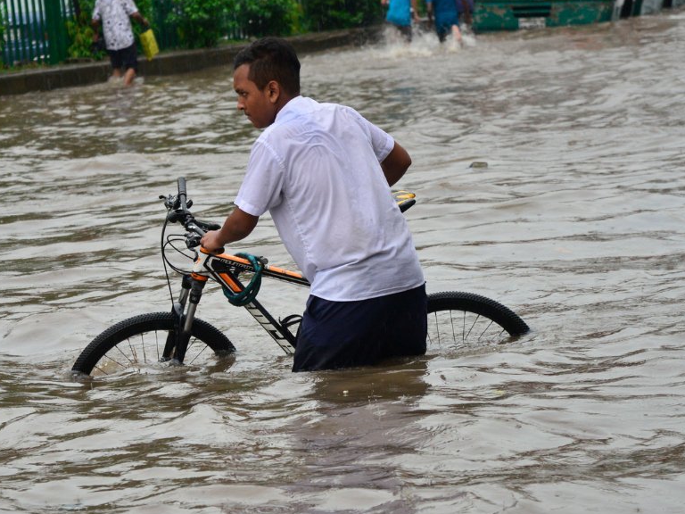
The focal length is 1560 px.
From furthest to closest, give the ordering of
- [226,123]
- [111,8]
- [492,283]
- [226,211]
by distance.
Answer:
[111,8] > [226,123] > [226,211] > [492,283]

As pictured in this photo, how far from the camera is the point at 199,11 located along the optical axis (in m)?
26.5

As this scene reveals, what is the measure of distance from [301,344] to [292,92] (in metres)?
0.97

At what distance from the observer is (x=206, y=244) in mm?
5821

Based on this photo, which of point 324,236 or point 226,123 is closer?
point 324,236

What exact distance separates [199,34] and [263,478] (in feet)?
73.4

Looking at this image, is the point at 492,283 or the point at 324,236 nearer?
the point at 324,236

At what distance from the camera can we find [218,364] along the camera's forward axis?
6.56 m

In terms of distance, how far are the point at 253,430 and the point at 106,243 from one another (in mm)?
4914

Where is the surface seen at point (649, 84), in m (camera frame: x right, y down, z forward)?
(3.46, -1.94, 17.87)

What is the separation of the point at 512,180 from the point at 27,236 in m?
3.67

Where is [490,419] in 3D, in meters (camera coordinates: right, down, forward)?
(0.52, 0.57, 5.47)

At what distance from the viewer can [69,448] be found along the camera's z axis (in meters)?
5.53

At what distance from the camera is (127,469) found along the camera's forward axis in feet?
17.0

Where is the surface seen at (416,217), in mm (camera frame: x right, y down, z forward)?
(503, -271, 10755)

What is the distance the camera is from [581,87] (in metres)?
18.3

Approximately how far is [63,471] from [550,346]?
2399 millimetres

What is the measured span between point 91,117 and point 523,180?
826cm

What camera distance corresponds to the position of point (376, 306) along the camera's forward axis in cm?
579

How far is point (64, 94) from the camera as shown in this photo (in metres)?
22.1

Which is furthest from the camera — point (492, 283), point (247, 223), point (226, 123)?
point (226, 123)

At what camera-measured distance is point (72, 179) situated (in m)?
13.5
